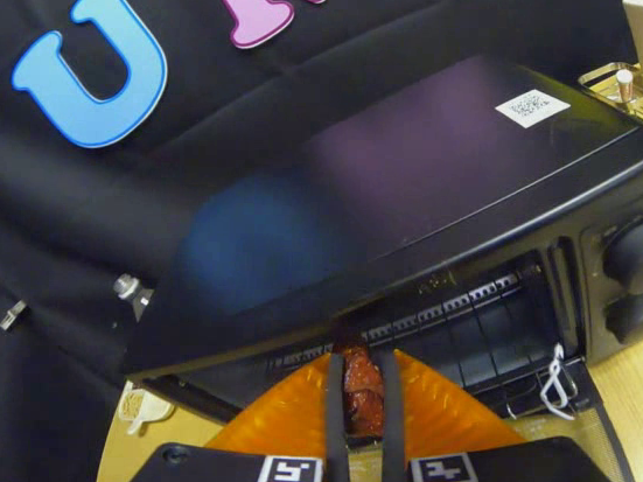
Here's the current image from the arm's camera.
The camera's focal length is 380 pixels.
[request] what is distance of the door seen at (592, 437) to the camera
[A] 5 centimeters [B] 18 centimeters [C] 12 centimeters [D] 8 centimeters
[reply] [B] 18 centimeters
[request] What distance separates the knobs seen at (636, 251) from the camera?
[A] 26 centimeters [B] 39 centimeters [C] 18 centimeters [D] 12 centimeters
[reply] [D] 12 centimeters
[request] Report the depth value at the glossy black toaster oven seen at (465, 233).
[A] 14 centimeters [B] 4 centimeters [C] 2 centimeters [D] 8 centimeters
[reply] [A] 14 centimeters
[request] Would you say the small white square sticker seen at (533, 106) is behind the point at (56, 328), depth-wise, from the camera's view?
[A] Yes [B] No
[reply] [B] No
